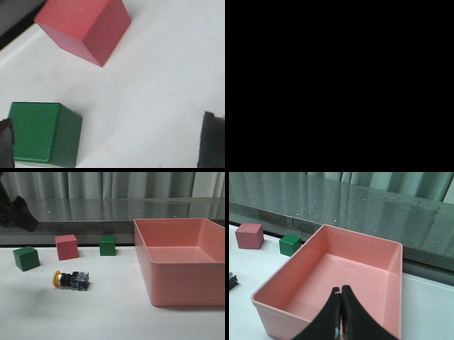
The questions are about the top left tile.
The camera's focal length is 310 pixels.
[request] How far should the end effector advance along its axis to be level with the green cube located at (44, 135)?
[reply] 11 cm
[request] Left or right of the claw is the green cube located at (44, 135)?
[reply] Left
